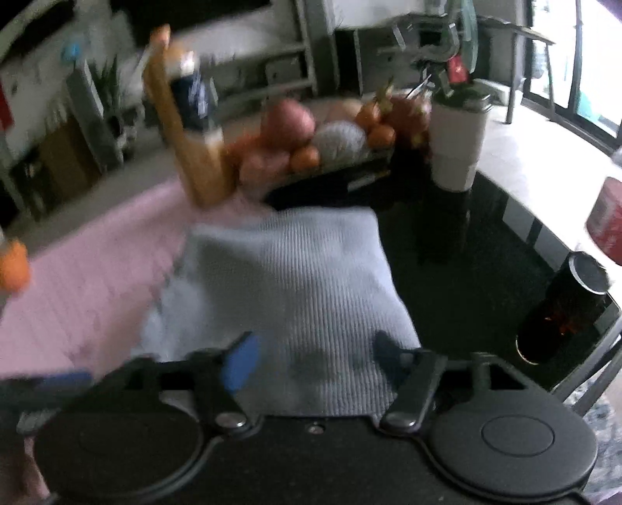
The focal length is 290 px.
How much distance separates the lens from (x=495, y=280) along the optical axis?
264mm

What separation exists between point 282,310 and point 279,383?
0.050 m

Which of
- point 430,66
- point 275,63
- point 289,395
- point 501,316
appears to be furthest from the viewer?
point 275,63

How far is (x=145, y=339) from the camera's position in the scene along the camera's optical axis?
8.04 inches

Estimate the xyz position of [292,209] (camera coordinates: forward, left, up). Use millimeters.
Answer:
(386, 34, 81)

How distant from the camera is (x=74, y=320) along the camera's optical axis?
308mm

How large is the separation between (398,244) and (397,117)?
0.211 meters

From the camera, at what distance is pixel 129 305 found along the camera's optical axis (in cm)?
31.1

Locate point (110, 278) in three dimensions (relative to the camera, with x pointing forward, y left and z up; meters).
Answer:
(0.354, 0.308, -0.014)

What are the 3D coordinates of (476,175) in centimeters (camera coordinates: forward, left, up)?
(39.4, -25.1, 14.9)

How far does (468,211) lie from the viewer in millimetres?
341

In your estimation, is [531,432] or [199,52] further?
[199,52]

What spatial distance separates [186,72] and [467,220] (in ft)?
1.346

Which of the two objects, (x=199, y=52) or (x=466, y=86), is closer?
(x=466, y=86)

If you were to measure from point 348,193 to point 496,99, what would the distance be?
2.241 metres

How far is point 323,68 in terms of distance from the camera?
1.805 m

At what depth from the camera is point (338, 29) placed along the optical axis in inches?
62.84

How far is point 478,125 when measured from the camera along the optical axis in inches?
11.31

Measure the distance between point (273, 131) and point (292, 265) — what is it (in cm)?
25.3

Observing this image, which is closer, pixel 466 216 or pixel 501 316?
pixel 501 316

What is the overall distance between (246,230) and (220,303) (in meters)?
0.073

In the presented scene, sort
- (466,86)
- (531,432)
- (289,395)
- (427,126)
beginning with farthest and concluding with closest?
(427,126), (466,86), (289,395), (531,432)

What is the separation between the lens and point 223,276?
0.768 ft
